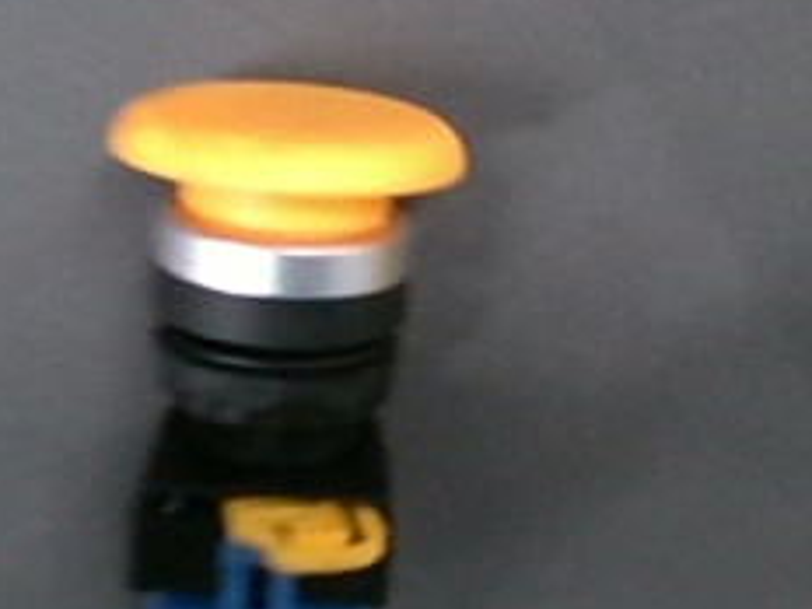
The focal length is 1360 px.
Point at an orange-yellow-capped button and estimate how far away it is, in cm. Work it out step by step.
Location: (271, 159)
Opposite edges: (124, 162), (467, 162)
Apparent size = 467 - 124 = 343 px
Physical size ~ 3.9 cm
Depth = focal length * physical size / apparent size = 1360 * 3.9 / 343 = 15.5 cm
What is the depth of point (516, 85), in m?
0.170
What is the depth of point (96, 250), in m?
0.175
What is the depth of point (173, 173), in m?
0.151
